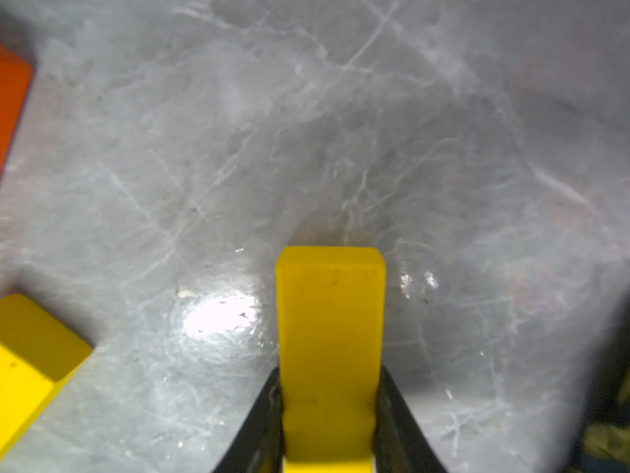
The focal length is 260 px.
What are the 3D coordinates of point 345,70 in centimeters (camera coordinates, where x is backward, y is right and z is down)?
(-7.0, 0.8, -4.1)

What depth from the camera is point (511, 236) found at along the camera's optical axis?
0.268ft

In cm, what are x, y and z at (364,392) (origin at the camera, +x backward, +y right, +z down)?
(-7.7, 1.4, 4.2)

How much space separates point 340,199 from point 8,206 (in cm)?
10.0

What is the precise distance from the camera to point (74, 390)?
0.321 ft

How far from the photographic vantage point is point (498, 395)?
9.6 cm

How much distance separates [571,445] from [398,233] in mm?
106

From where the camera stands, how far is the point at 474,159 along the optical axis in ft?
0.249

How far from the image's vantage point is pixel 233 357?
9.4cm

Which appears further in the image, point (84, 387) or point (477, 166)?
point (84, 387)

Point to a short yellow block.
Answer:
(330, 327)

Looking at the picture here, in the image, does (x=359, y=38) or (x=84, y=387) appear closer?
(x=359, y=38)

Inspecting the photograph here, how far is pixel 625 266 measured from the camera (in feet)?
0.273

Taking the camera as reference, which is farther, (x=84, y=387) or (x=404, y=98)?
(x=84, y=387)

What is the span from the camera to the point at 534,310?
3.45 inches

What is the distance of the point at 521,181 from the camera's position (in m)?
0.077

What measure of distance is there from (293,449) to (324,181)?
7.5 centimetres
